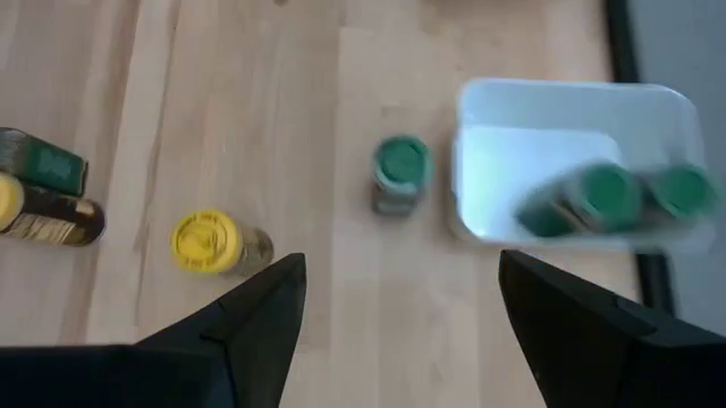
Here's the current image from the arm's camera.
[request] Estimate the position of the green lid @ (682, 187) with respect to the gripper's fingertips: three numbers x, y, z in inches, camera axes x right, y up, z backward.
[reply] [8.6, 1.2, -6.0]
